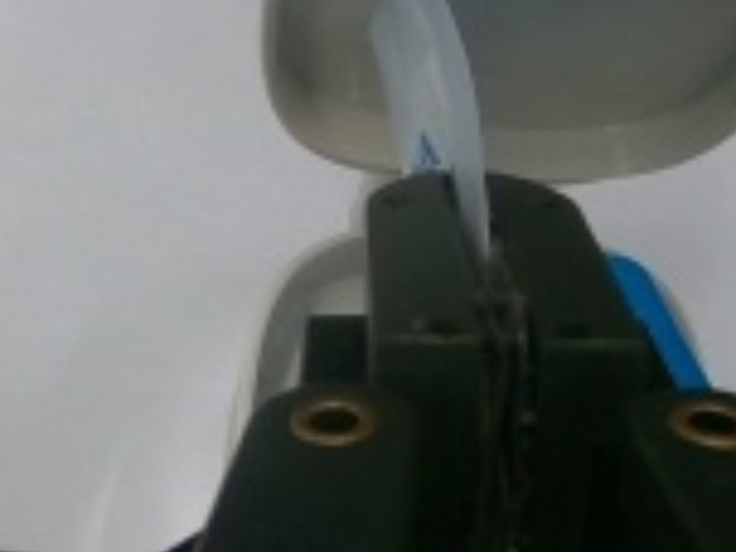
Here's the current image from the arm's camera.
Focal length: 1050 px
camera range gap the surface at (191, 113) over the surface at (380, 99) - 5.0 inches
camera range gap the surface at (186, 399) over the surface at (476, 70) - 4.0 inches
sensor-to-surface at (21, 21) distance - 11.4 inches
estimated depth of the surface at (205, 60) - 11.6 inches
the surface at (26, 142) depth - 10.9 inches
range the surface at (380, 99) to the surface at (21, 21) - 6.6 inches
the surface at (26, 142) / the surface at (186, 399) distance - 3.2 inches
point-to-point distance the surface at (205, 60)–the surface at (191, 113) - 0.7 inches
